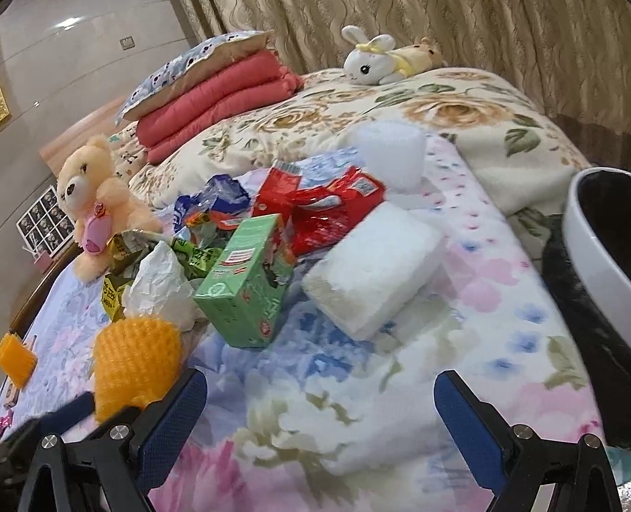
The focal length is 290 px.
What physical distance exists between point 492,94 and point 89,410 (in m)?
0.717

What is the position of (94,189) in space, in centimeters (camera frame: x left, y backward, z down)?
(33.4, -33.3, -11.4)

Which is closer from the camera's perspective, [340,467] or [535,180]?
[340,467]

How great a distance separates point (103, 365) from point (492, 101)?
1.965ft

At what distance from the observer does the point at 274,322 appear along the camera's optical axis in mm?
179

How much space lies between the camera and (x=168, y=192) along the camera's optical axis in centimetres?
71.3

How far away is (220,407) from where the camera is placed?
14.6 centimetres

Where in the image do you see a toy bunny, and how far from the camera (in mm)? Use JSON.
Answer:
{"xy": [368, 56], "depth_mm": 624}

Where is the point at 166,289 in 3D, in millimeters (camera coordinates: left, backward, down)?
(105, -182, 21)

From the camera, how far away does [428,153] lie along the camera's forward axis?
1.022ft

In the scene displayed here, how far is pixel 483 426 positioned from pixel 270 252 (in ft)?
0.516

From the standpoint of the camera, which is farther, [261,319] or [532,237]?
[532,237]

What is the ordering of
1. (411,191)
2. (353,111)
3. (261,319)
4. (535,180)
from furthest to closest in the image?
1. (353,111)
2. (535,180)
3. (411,191)
4. (261,319)

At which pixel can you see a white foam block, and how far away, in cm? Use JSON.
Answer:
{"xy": [374, 268], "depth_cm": 15.1}

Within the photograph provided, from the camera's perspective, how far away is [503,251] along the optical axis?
0.165m

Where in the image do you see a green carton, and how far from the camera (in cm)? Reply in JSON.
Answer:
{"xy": [247, 283], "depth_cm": 15.7}

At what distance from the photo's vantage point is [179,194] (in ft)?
2.263

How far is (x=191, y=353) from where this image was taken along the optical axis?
0.614 ft

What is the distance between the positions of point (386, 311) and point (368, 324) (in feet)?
0.043

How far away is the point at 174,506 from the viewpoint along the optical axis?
0.326 ft

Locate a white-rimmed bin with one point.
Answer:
(616, 268)
